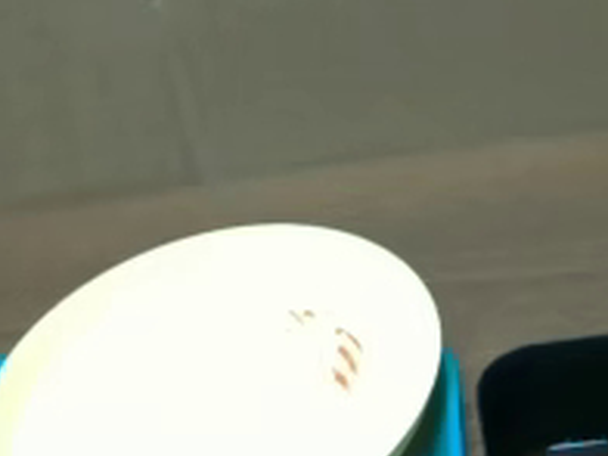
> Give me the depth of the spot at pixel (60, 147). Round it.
0.67m.
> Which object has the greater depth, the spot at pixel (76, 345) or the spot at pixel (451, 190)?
The spot at pixel (451, 190).
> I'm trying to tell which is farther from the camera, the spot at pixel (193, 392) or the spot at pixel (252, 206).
The spot at pixel (252, 206).
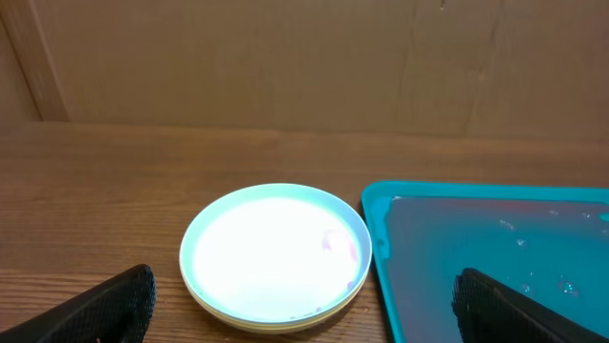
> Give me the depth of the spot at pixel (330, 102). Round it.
0.60m.
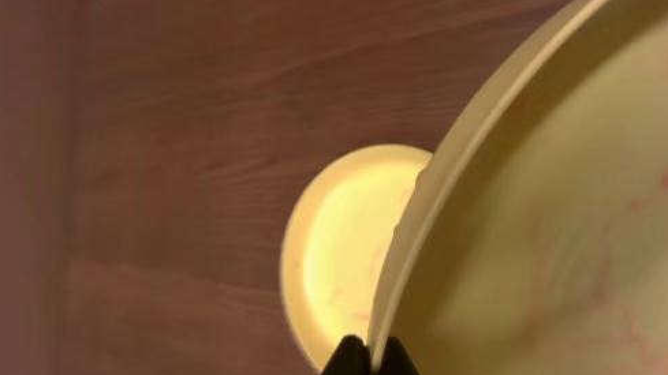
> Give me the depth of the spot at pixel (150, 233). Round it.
0.53m.
